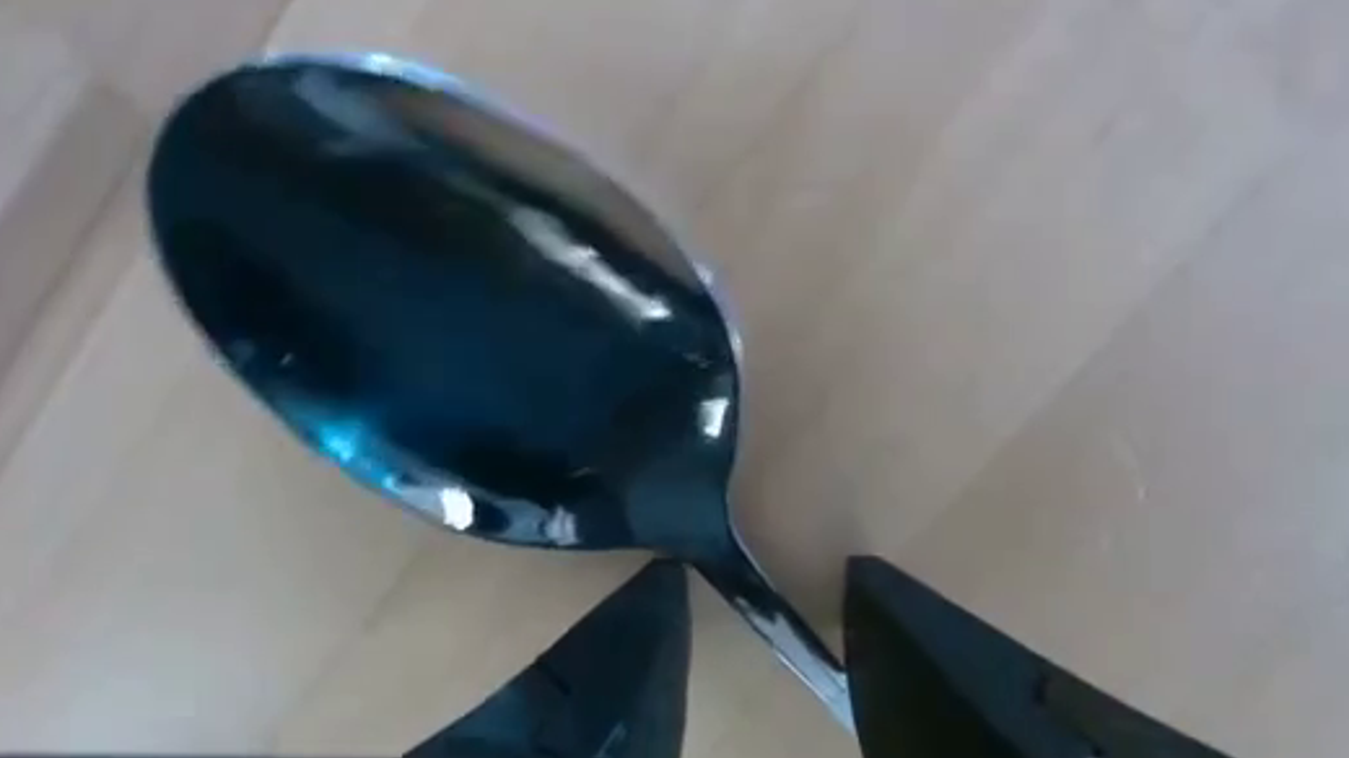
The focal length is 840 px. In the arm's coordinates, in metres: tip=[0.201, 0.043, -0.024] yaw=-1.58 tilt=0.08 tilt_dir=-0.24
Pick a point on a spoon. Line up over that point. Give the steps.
Spoon: at (444, 307)
Where the gripper would land: (736, 590)
Offset right in the picture ≈ -0.032 m
Offset up in the picture ≈ 0.038 m
Picture right, in the arm's axes = (cos(yaw), sin(yaw)) = (cos(-1.58), sin(-1.58)) = (-0.009, -1.000)
Picture up, in the arm's axes = (-sin(yaw), cos(yaw)) = (1.000, -0.009)
Move = offset right · picture right + offset up · picture up = -0.032 · (-0.009, -1.000) + 0.038 · (1.000, -0.009) = (0.038, 0.032) m
Goal = tip + move = (0.201, 0.043) + (0.038, 0.032) = (0.239, 0.075) m
Length of the move = √(0.038² + 0.032²) = 0.050 m
Already lined up (within 0.02 m)? 0.050 ≥ 0.02, so no
